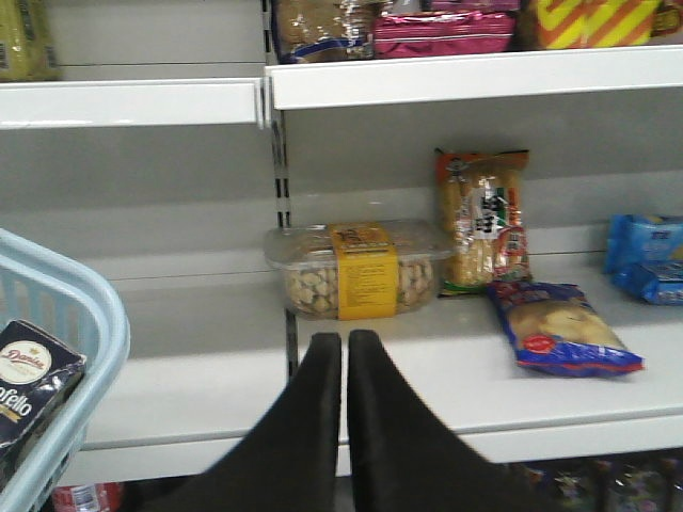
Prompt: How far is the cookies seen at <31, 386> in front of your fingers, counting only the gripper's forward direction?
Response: 0.108 meters

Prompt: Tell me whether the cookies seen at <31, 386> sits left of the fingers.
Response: Yes

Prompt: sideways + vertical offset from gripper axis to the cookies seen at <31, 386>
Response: 0.146 meters left / 0.083 meters down

